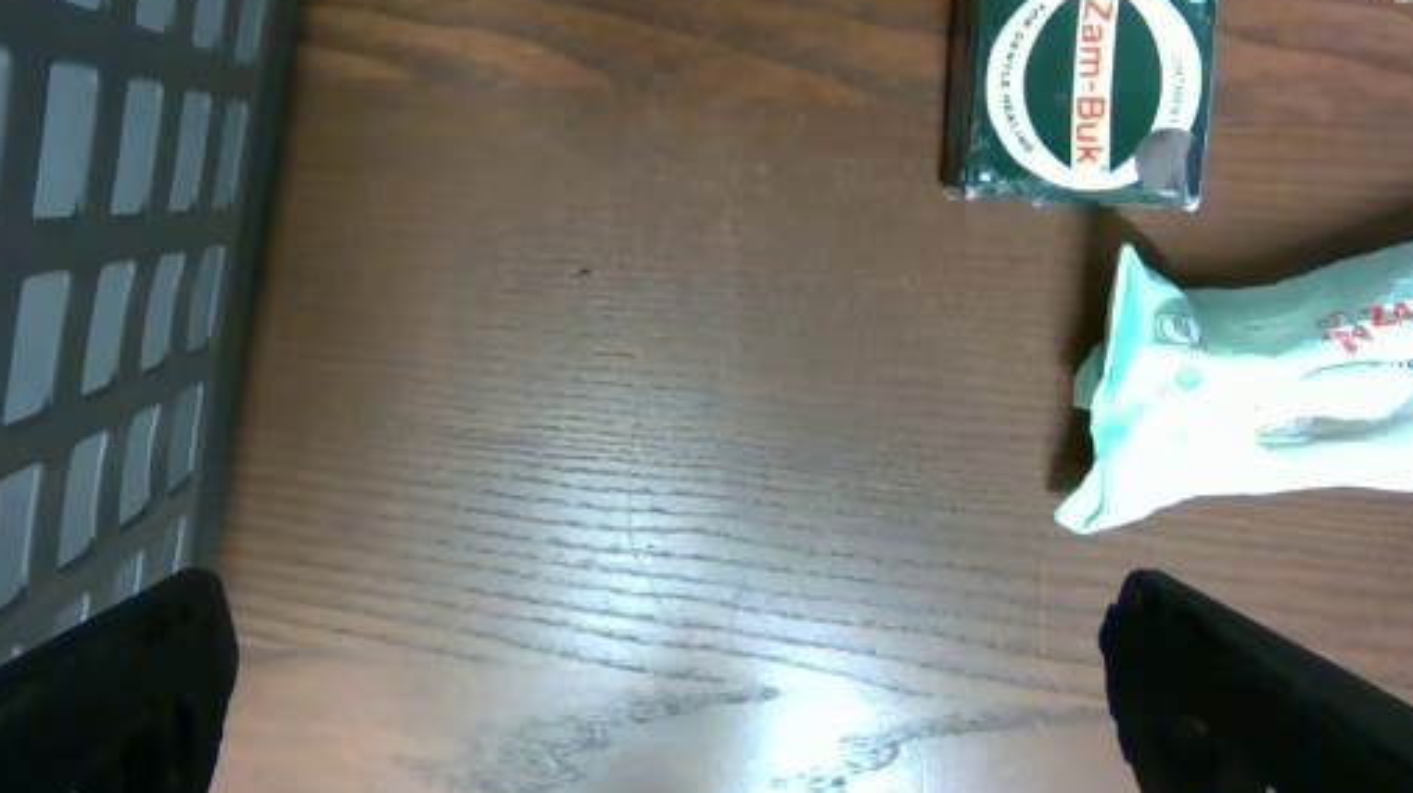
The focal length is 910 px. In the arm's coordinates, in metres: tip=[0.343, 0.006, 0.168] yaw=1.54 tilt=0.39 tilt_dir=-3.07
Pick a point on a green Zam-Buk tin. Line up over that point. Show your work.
Green Zam-Buk tin: pixel (1083, 57)
Spot straight below the gripper: (681, 376)
Gap right in the image ≈ 0.102 m
Gap up in the image ≈ 0.089 m
Image right, in the arm's axes = (cos(yaw), sin(yaw)) = (cos(1.54), sin(1.54)) = (0.031, 1.000)
Image up, in the arm's axes = (-sin(yaw), cos(yaw)) = (-1.000, 0.031)
Move = gap right × image right + gap up × image up = 0.102 × (0.031, 1.000) + 0.089 × (-1.000, 0.031) = (-0.086, 0.105) m
New position = tip + move = (0.343, 0.006) + (-0.086, 0.105) = (0.257, 0.111) m
Length of the move = √((-0.086)² + 0.105²) = 0.136 m
Lined up before the move (within 0.02 m)? 0.136 ≥ 0.02, so no
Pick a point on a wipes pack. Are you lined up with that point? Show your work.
Wipes pack: pixel (1336, 377)
Spot straight below the gripper: (681, 376)
Gap right in the image ≈ 0.165 m
Gap up in the image ≈ 0.008 m
Image right, in the arm's axes = (cos(yaw), sin(yaw)) = (cos(1.54), sin(1.54)) = (0.031, 1.000)
Image up, in the arm's axes = (-sin(yaw), cos(yaw)) = (-1.000, 0.031)
Move = gap right × image right + gap up × image up = 0.165 × (0.031, 1.000) + 0.008 × (-1.000, 0.031) = (-0.003, 0.165) m
New position = tip + move = (0.343, 0.006) + (-0.003, 0.165) = (0.340, 0.171) m
Length of the move = √((-0.003)² + 0.165²) = 0.165 m
Lined up (within 0.02 m)? 0.165 ≥ 0.02, so no
